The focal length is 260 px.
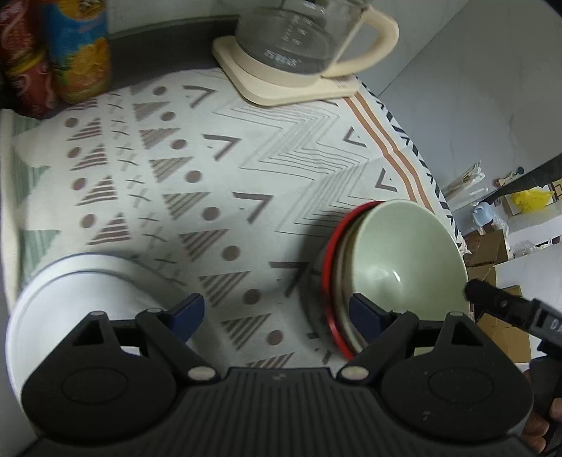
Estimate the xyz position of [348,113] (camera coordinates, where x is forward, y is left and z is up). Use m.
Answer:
(0.383, -0.115, 0.197)

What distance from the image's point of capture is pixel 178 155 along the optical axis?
26.1 cm

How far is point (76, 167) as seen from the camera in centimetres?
21.4

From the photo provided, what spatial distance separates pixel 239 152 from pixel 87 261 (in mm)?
198

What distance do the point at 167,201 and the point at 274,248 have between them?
118mm

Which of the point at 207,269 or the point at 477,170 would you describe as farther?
the point at 477,170

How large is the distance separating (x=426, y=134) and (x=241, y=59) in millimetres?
865

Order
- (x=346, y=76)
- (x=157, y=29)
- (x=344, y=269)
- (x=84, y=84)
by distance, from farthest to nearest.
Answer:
1. (x=346, y=76)
2. (x=157, y=29)
3. (x=84, y=84)
4. (x=344, y=269)

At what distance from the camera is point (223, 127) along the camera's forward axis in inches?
11.40

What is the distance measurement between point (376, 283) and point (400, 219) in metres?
0.070

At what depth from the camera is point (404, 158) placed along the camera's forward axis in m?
0.392

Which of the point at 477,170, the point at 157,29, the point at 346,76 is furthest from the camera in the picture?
the point at 477,170

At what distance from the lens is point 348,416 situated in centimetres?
4.4

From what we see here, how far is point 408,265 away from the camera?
0.819ft

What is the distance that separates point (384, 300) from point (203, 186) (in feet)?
0.729

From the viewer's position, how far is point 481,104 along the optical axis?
61.2 centimetres

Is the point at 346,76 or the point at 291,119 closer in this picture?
the point at 291,119

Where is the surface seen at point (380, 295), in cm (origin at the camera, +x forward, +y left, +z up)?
(25.0, -10.5, -6.3)

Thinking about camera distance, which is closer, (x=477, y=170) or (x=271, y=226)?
(x=271, y=226)

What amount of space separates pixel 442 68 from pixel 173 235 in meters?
1.010

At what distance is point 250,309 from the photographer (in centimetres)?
23.8

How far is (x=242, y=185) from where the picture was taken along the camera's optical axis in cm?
27.5

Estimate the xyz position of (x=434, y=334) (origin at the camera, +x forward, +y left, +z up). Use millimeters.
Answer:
(83, -60, -39)
